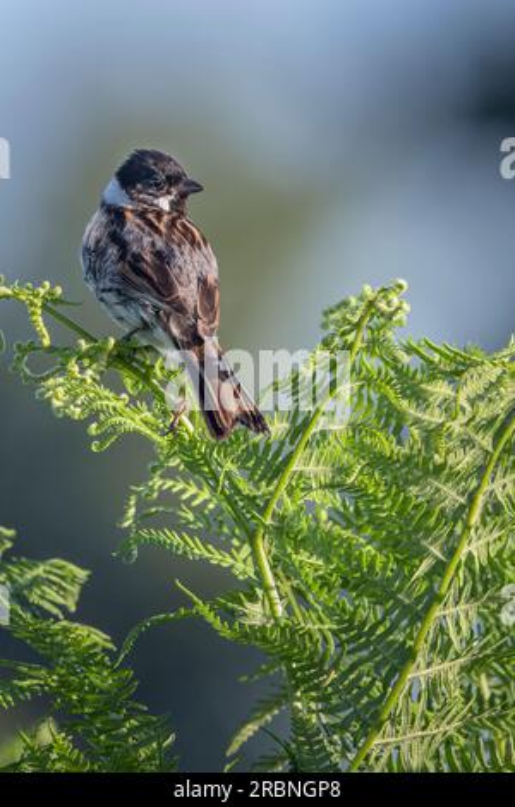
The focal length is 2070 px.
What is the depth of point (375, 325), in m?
0.525
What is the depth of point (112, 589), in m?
1.210
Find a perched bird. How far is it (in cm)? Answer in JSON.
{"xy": [165, 280], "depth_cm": 94.8}
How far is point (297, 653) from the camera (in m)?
0.489
